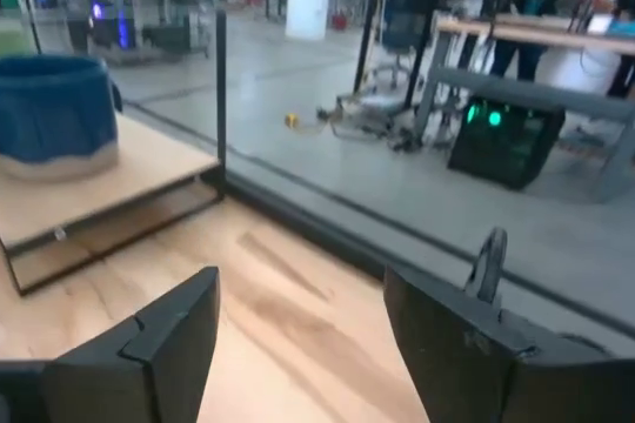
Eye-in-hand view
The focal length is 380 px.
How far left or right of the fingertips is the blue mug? 18.8 centimeters to the left.
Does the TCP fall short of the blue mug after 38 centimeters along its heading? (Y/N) N.
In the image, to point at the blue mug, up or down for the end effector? Up.
